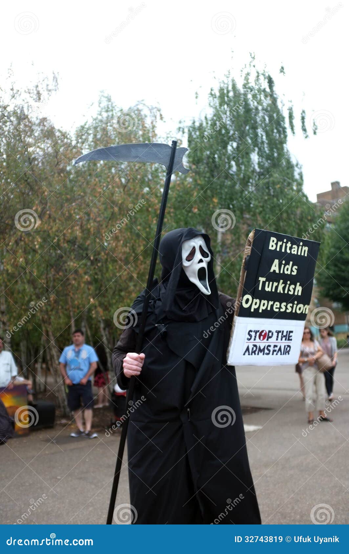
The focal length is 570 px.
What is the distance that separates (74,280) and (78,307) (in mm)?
1434

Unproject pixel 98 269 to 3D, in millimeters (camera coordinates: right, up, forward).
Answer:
(-1568, 160, 11852)

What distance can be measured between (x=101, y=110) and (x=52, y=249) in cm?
347

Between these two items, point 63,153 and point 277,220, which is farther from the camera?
point 277,220

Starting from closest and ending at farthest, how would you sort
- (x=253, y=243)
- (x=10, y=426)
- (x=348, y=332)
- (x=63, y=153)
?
1. (x=253, y=243)
2. (x=10, y=426)
3. (x=63, y=153)
4. (x=348, y=332)

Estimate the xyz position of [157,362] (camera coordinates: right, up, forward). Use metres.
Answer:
(-0.10, -0.51, 3.42)

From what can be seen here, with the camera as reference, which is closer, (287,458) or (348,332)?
(287,458)

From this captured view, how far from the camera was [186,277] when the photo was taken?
11.2 ft

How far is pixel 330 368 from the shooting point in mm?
13109

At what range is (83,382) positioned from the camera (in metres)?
10.6

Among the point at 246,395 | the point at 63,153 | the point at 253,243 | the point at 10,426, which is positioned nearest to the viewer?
the point at 253,243

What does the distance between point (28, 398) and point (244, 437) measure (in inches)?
350

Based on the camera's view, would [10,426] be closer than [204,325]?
No

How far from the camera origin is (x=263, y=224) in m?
14.5

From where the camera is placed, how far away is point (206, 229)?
14781 millimetres

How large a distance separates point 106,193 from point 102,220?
1.90ft

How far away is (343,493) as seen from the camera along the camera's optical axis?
623 cm

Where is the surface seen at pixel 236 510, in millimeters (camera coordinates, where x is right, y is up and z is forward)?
(365, -1384, 3373)

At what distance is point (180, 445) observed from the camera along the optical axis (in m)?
3.35

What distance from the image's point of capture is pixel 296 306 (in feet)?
12.3

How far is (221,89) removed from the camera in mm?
14953

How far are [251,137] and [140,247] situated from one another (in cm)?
482
